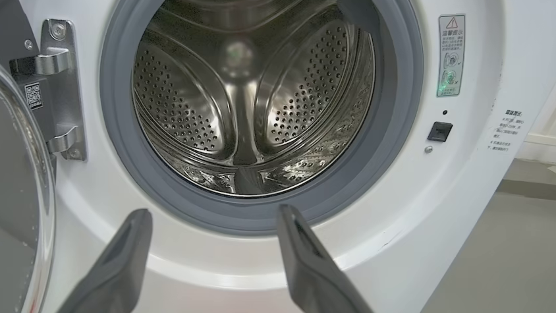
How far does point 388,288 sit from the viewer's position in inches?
17.92

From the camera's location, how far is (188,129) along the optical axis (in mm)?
611

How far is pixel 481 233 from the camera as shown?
102.0 cm

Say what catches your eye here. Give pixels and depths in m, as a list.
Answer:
- white washing machine (461,206): 0.406 m
- perforated steel drum (250,82): 0.588 m

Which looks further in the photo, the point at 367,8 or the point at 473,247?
the point at 473,247

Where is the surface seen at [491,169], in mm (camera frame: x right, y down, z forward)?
(231, 15, 388)

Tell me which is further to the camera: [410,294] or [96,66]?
[410,294]

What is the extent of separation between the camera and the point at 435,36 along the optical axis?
1.054ft

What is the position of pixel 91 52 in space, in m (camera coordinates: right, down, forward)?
(-0.163, -0.092, 0.261)

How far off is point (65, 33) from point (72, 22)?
0.012 m

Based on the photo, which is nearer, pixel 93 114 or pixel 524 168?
pixel 93 114

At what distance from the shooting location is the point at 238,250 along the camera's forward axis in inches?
15.88

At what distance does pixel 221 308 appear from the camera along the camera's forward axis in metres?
0.422

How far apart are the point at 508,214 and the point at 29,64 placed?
4.388 feet

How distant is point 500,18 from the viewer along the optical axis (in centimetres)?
31.0

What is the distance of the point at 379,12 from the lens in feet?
1.003

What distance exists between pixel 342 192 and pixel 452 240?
0.526ft

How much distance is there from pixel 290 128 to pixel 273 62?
0.418 feet
